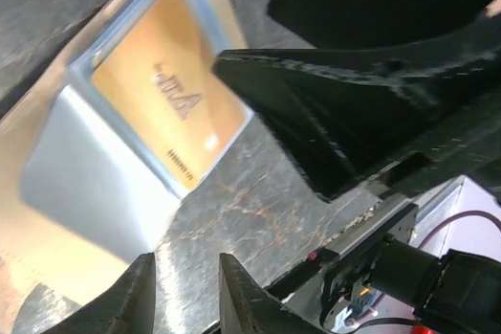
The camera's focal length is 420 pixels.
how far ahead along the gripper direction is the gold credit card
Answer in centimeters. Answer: 8.4 cm.
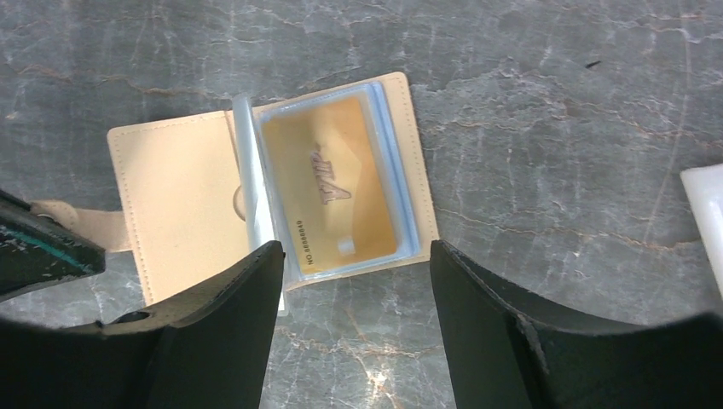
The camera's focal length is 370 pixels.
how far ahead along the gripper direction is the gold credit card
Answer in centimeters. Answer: 5.8 cm.
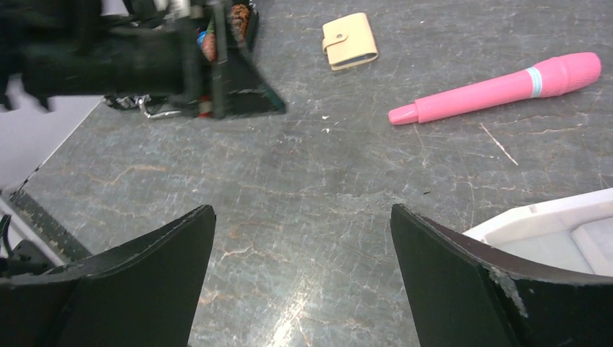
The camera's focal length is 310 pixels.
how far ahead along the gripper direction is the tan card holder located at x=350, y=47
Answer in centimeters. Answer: 39.5 cm.
